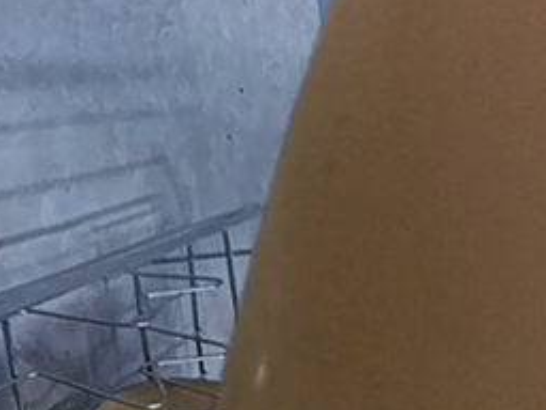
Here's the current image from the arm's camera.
In camera coordinates, the spot at column 175, row 48 has a depth of 20.8 inches.
Between the spot at column 175, row 48 and the spot at column 52, row 90, the distance is 5.5 inches.
Between the spot at column 436, row 1 and the spot at column 137, row 67, the distance is 17.3 inches.
From the camera's viewpoint, the closer of the spot at column 5, row 11 and the spot at column 436, row 1 is the spot at column 436, row 1.
In camera coordinates, the spot at column 52, row 90 has a depth of 16.0 inches.
The spot at column 344, row 86 and the spot at column 5, row 11 sit about 13.9 inches from each other.
